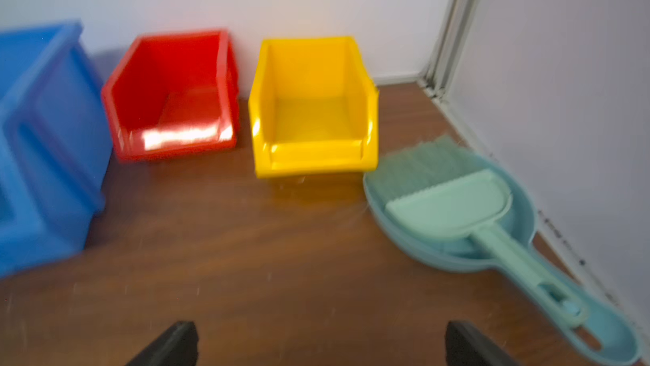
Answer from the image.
[request] I'm the arm. In my wrist camera, how far is the red bin at 171,88 above or below where I'm pointing?
[reply] Roughly 2.7 cm up.
[request] Out of the blue plastic bin at 14,140 and the yellow bin at 315,91, which is closer to the end effector?
[reply] Should be the blue plastic bin.
[request] Determine if the end effector, advanced 20 cm along its pointing direction, would still be short of the red bin at 171,88.
[reply] Yes
[request] How far to the side of the end effector does the red bin at 171,88 lie?
[reply] Maybe 21.7 cm to the left.
